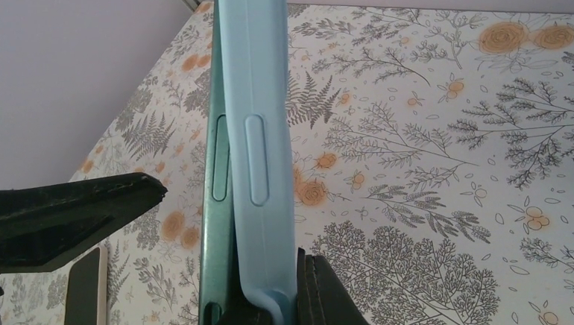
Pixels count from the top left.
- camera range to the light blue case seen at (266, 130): 0.06 meters
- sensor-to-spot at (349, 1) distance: 0.45 meters
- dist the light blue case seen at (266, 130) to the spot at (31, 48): 0.71 meters
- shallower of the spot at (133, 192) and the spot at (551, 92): the spot at (133, 192)
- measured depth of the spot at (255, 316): 0.06 meters
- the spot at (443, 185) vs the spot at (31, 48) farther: the spot at (31, 48)
